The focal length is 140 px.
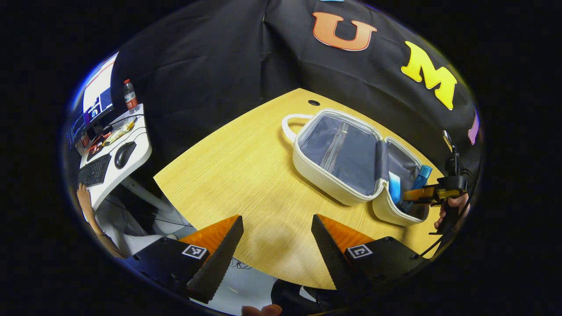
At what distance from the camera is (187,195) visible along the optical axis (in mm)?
215

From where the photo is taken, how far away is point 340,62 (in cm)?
44.0

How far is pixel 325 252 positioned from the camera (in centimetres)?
9.0

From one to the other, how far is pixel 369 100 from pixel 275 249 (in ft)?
2.355

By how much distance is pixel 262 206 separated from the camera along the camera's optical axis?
23.2 cm

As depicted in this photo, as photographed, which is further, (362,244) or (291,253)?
(291,253)

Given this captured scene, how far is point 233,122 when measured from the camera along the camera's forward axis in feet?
1.196

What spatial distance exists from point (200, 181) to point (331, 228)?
0.800 feet

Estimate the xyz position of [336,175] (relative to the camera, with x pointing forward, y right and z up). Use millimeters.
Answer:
(244, 106, -35)

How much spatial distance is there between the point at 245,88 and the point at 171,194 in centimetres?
63.5

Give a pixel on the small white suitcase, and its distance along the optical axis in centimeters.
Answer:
(333, 175), 24.3 centimeters

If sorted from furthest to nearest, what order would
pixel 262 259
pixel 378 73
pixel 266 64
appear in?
pixel 266 64, pixel 378 73, pixel 262 259

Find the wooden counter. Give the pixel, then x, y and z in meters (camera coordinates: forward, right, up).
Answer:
(245, 175), at (0.267, -0.068, -0.035)

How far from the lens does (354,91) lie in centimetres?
51.4

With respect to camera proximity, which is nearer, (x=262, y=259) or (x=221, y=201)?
(x=262, y=259)

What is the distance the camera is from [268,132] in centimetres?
36.1

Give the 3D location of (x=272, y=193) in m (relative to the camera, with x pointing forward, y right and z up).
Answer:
(0.252, -0.014, -0.071)

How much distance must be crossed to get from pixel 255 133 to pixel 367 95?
21.78 inches

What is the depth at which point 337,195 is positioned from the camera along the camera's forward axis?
23.6 cm
